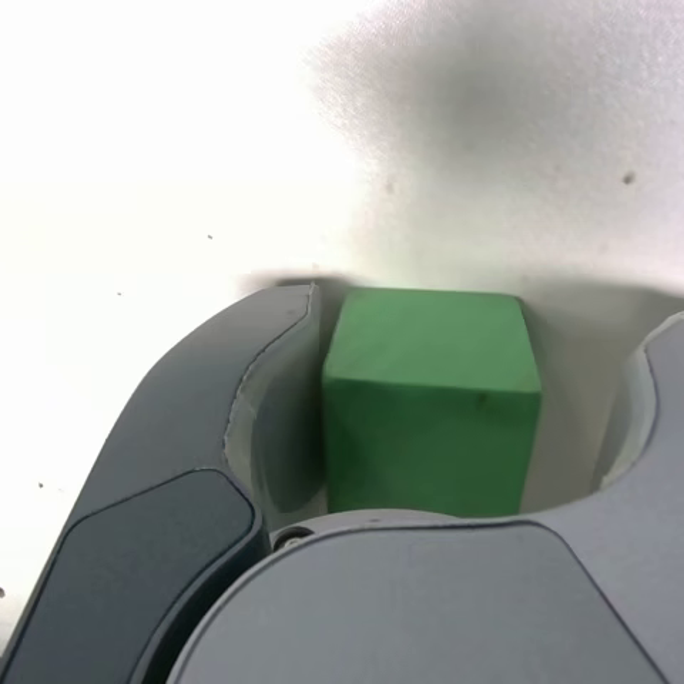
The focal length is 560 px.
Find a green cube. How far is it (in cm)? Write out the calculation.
Pixel: (435, 384)
Edges: (323, 399), (539, 406)
Size in the image = √((539 - 323)² + (406 - 399)²) = 216 px
Physical size ≈ 4.0 cm
Distance from the camera = focal length · physical size / size in the image = 560 · 4.0 / 216 = 10.4 cm
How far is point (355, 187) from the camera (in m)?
0.125
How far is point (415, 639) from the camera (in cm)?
5.0
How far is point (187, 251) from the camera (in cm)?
14.1
